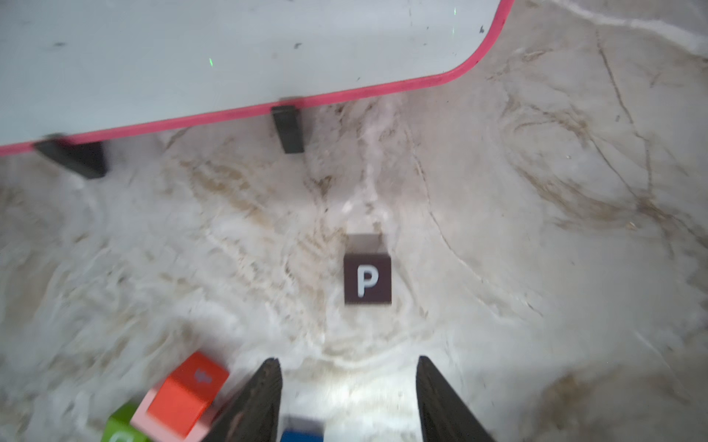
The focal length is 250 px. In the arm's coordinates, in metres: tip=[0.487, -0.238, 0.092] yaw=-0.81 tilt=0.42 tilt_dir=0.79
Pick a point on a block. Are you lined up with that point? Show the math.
Block: pixel (367, 267)
Spot straight below the gripper: (351, 302)
Error right in the picture ≈ 0.010 m
Error up in the picture ≈ 0.025 m
Picture right, in the arm's axes = (cos(yaw), sin(yaw)) = (cos(-0.81), sin(-0.81)) = (0.689, -0.724)
Picture up, in the arm's axes = (-sin(yaw), cos(yaw)) = (0.724, 0.689)
Move = error right × picture right + error up × picture up = 0.010 × (0.689, -0.724) + 0.025 × (0.724, 0.689) = (0.025, 0.010) m
Goal = tip + move = (0.487, -0.238) + (0.025, 0.010) = (0.512, -0.228) m
Length of the move = √(0.025² + 0.010²) = 0.027 m
Lined up (within 0.02 m)? 0.027 ≥ 0.02, so no
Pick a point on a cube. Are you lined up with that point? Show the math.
Cube: pixel (188, 392)
Spot straight below the gripper: (351, 302)
Error right in the picture ≈ -0.099 m
Error up in the picture ≈ -0.045 m
Picture right, in the arm's axes = (cos(yaw), sin(yaw)) = (cos(-0.81), sin(-0.81)) = (0.689, -0.724)
Picture up, in the arm's axes = (-sin(yaw), cos(yaw)) = (0.724, 0.689)
Move = error right × picture right + error up × picture up = -0.099 × (0.689, -0.724) + (-0.045) × (0.724, 0.689) = (-0.101, 0.041) m
Goal = tip + move = (0.487, -0.238) + (-0.101, 0.041) = (0.386, -0.197) m
Length of the move = √((-0.101)² + 0.041²) = 0.109 m
Lined up (within 0.02 m)? 0.109 ≥ 0.02, so no
